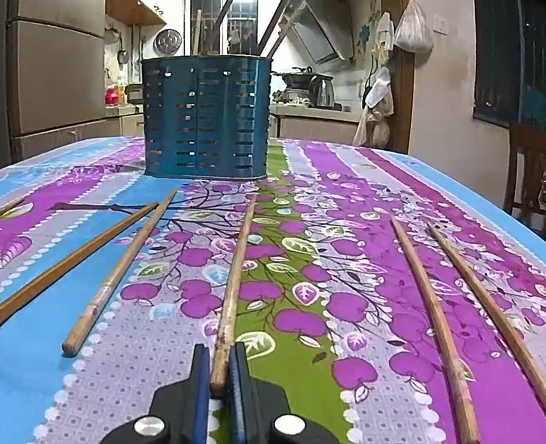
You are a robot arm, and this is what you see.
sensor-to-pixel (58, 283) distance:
0.171 m.
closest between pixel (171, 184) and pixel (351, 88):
Pixel (171, 184).
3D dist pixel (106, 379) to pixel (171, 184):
0.279 m.
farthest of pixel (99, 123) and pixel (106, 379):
Pixel (99, 123).
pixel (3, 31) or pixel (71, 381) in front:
Pixel (71, 381).
